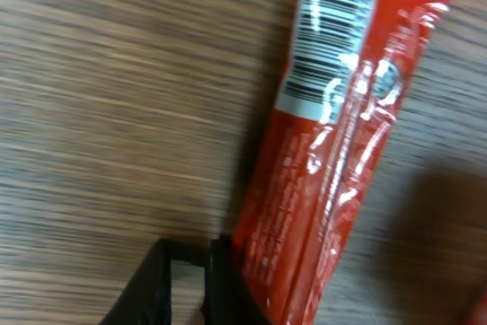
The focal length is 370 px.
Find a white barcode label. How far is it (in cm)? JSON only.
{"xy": [336, 5], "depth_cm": 7.7}
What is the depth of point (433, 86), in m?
0.09
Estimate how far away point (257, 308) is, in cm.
6.2
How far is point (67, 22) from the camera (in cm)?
7.6
